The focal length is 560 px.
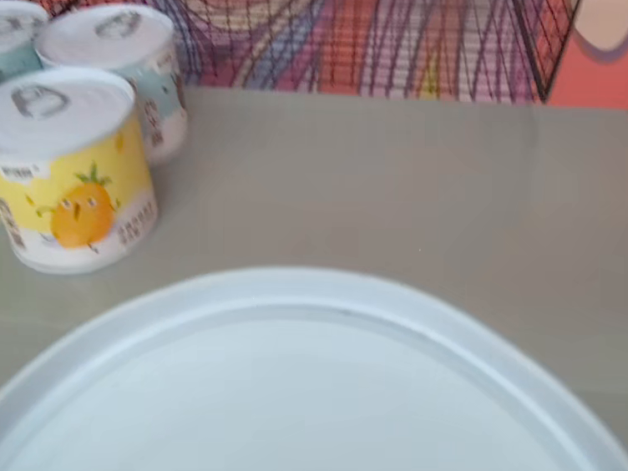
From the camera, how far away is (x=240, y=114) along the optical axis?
1.210 ft

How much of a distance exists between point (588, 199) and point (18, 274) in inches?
11.52

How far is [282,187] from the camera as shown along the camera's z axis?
314 mm

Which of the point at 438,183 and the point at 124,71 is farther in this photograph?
the point at 438,183

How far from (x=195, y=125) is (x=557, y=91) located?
37.4cm

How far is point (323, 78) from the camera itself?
0.576 meters

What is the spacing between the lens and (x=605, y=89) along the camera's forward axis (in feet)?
1.804

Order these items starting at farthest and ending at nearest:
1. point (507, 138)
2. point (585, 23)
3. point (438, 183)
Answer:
point (585, 23), point (507, 138), point (438, 183)

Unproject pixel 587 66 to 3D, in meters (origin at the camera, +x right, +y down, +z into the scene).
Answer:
(0.255, -0.148, 0.537)

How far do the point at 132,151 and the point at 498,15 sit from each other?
1.284 ft

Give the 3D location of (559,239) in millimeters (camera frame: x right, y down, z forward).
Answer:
(121, 2, 282)

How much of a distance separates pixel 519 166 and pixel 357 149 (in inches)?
3.67

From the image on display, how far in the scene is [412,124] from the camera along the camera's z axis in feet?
1.177

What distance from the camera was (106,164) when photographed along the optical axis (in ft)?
0.815

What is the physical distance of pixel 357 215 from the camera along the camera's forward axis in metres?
0.296

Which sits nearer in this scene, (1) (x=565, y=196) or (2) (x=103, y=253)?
(2) (x=103, y=253)

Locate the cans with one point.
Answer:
(58, 171)

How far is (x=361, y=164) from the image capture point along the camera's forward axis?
32.8cm
